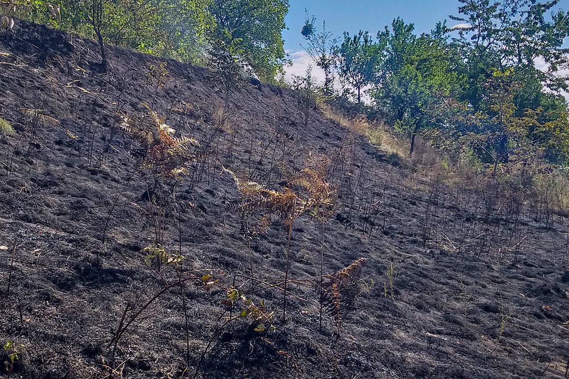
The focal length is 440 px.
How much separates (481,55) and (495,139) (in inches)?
385

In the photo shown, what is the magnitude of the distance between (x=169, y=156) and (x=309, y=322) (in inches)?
74.3

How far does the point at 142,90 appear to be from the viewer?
351 inches

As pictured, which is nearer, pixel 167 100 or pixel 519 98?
pixel 167 100

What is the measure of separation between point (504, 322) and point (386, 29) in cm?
2269

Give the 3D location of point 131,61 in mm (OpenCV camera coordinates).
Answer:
(-3475, -2921, 10022)

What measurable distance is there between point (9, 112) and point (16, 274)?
140 inches

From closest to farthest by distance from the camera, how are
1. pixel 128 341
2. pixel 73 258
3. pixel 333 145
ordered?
pixel 128 341 → pixel 73 258 → pixel 333 145

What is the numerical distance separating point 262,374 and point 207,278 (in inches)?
24.8

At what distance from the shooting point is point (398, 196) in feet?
28.6

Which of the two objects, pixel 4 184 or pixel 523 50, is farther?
pixel 523 50

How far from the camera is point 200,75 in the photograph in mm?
12246

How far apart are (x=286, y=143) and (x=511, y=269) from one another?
5796 mm

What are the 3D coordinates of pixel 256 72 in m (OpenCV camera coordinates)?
(-0.89, -3.71, 13.81)

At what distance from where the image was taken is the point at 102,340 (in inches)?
92.7

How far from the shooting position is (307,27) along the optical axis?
2234 centimetres

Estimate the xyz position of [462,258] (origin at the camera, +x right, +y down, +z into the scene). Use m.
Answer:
(2.32, 0.90, 5.67)

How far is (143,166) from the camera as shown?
4312 millimetres

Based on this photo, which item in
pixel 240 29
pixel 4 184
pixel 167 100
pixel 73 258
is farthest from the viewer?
pixel 240 29

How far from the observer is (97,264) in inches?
122

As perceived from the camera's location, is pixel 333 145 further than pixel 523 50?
No

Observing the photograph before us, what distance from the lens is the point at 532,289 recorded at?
491cm

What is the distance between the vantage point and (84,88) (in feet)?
24.7
